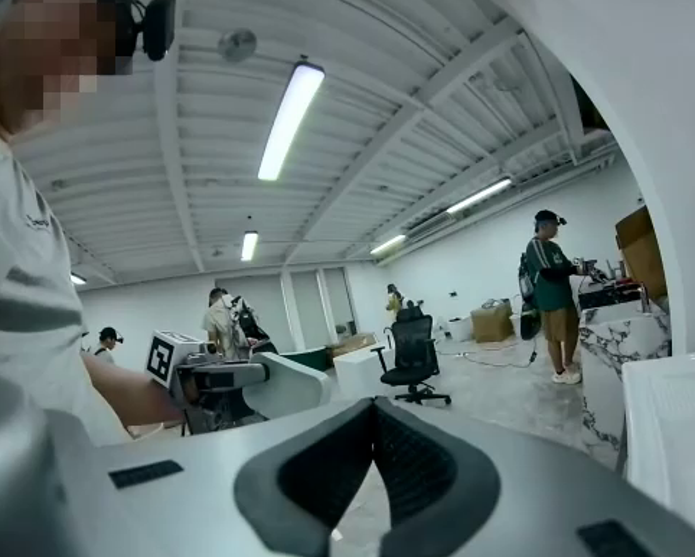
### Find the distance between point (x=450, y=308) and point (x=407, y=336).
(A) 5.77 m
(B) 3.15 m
B

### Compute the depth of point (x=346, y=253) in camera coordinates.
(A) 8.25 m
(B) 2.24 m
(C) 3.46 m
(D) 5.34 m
D

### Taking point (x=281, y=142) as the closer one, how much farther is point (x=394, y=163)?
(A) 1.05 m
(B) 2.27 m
A

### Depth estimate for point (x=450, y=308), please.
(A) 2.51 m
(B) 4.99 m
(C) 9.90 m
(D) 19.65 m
B

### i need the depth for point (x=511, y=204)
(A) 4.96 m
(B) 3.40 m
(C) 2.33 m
B

